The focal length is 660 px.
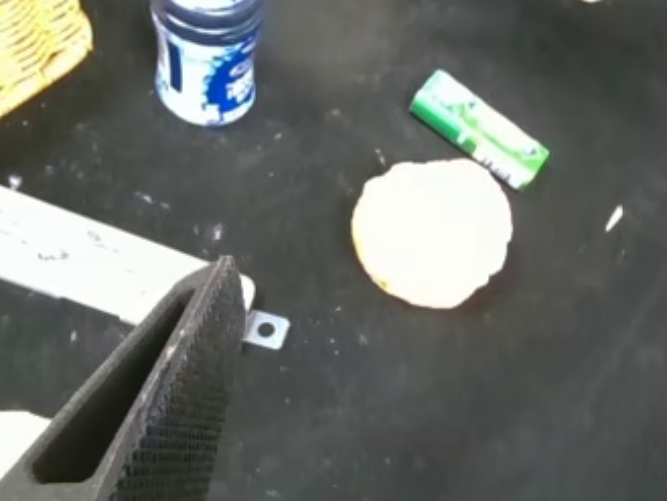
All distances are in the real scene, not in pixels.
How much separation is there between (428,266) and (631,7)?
0.299 m

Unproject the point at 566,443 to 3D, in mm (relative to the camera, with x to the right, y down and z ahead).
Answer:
(118, 98, 315)

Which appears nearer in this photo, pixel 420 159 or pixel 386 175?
pixel 386 175

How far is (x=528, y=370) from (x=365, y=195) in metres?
0.123

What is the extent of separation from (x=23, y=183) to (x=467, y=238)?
206mm

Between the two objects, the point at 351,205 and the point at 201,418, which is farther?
the point at 351,205

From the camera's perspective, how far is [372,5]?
0.418m

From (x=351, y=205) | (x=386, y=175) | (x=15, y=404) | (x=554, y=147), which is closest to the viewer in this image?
(x=15, y=404)

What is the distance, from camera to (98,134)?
34.2 cm

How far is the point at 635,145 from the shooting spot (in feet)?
1.350

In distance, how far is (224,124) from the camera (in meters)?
0.357

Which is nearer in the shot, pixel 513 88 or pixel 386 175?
pixel 386 175

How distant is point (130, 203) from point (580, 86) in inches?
11.41

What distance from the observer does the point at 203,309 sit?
0.104 m

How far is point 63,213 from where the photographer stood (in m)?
0.310

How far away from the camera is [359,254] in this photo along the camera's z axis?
0.330 meters

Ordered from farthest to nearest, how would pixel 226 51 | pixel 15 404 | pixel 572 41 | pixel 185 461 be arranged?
1. pixel 572 41
2. pixel 226 51
3. pixel 15 404
4. pixel 185 461

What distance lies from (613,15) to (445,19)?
0.137 meters

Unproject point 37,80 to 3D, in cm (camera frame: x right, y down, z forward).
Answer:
(-13.9, -8.0, 34.1)

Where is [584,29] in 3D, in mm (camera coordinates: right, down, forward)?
(177, -156, 448)

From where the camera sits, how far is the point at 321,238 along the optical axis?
0.341 m

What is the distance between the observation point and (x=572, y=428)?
0.319 m

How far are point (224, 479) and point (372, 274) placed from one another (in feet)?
0.384
